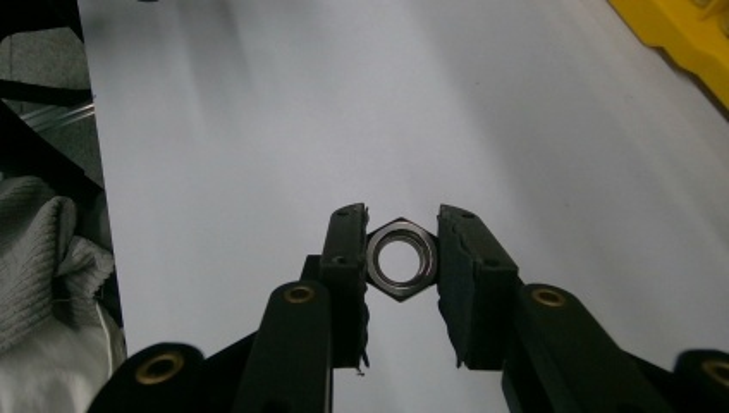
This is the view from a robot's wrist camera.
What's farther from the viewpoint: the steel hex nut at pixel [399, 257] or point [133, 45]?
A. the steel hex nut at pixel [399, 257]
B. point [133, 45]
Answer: B.
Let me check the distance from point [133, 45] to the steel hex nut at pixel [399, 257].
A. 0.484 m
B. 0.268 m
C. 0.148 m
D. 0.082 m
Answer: B.
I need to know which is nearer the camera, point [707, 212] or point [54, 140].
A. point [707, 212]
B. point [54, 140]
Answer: A.
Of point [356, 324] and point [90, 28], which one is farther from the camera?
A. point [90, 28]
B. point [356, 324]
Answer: A.
